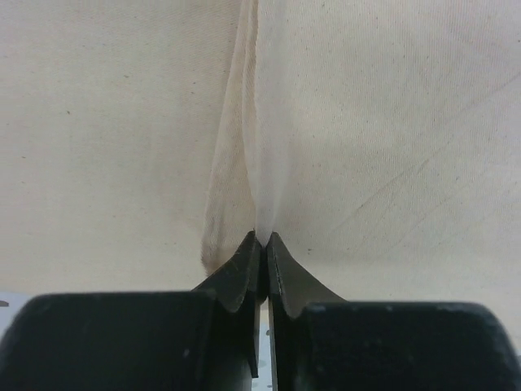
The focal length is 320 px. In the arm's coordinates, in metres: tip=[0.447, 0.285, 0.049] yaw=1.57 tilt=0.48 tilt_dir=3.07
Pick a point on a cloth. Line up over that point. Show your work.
Cloth: at (352, 128)
Where the gripper would land: (263, 220)
Error right in the picture ≈ 0.042 m
Error up in the picture ≈ 0.048 m
Picture right, in the arm's axes = (cos(yaw), sin(yaw)) = (cos(1.57), sin(1.57)) = (0.001, 1.000)
Picture up, in the arm's axes = (-sin(yaw), cos(yaw)) = (-1.000, 0.001)
Move = error right × picture right + error up × picture up = 0.042 × (0.001, 1.000) + 0.048 × (-1.000, 0.001) = (-0.048, 0.042) m
New position = tip + move = (0.447, 0.285) + (-0.048, 0.042) = (0.399, 0.327) m
Distance to move = √((-0.048)² + 0.042²) = 0.064 m
Lined up before the move (within 0.02 m)? 0.064 ≥ 0.02, so no
